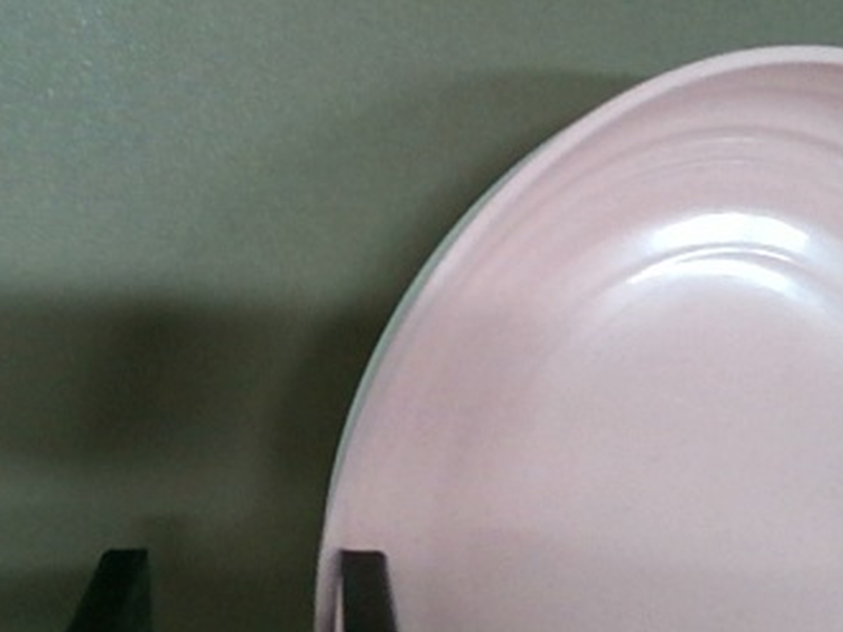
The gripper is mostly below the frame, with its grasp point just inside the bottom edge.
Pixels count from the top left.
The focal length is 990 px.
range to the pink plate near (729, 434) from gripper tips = 4 inches.
